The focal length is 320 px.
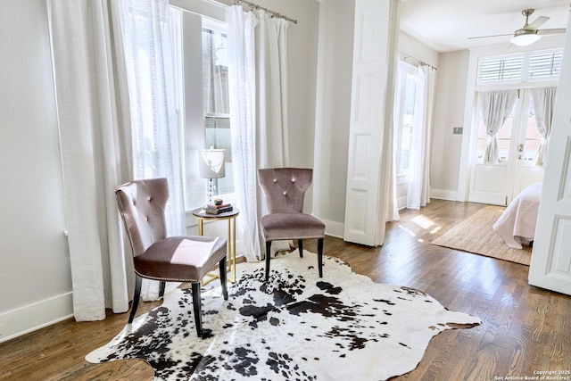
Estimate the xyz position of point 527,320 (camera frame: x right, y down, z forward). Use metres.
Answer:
(1.76, 0.95, 2.35)

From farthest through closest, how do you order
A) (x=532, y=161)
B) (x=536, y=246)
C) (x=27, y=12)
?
(x=532, y=161) → (x=536, y=246) → (x=27, y=12)

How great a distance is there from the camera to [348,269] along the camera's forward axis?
322cm

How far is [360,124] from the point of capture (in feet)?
12.4

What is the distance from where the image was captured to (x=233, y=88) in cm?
312

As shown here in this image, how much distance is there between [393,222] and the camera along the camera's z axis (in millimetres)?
5039

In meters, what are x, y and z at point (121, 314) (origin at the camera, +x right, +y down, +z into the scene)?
(-1.18, 0.89, 2.33)

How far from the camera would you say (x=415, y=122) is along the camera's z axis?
5875 millimetres

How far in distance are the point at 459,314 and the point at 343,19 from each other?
3436 mm

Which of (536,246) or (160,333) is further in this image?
(536,246)

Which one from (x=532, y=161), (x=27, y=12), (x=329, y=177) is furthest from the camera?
(x=532, y=161)

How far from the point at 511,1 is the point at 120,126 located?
4.69 m

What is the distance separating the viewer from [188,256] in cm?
212

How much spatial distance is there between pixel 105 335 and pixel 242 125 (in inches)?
81.3

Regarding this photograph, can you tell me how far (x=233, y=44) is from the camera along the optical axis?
306 cm

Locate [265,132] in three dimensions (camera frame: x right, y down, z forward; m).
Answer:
(-0.21, -0.61, 3.42)

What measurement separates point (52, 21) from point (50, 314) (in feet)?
6.18

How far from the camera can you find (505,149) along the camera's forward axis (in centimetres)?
621

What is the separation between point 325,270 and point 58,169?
233cm

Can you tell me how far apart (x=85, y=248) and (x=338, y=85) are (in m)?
3.26

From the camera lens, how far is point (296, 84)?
3.96m

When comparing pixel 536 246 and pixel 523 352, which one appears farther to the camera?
pixel 536 246

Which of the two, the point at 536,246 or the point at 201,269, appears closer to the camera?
the point at 201,269
